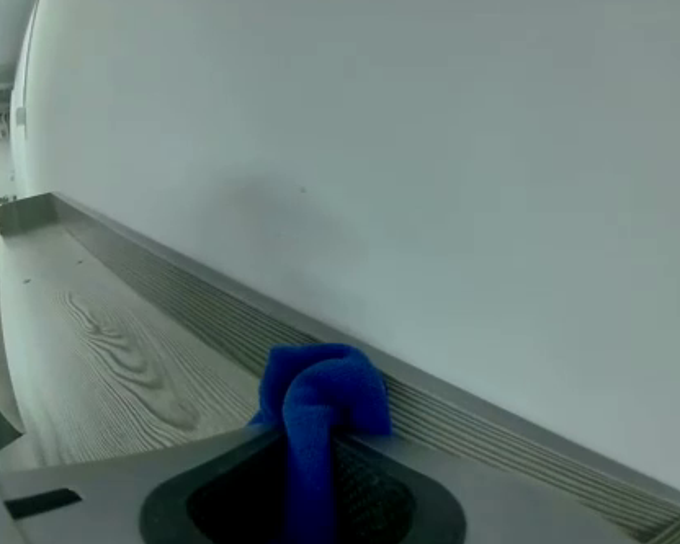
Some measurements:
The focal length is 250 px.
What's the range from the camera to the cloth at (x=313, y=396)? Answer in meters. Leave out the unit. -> 0.093
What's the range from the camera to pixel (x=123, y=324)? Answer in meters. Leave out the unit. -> 0.279
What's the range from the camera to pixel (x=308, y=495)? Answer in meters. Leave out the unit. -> 0.071
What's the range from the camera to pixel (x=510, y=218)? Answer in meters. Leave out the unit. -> 0.187
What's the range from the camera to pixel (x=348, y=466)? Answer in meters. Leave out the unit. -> 0.071
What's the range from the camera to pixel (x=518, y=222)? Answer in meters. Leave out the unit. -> 0.186
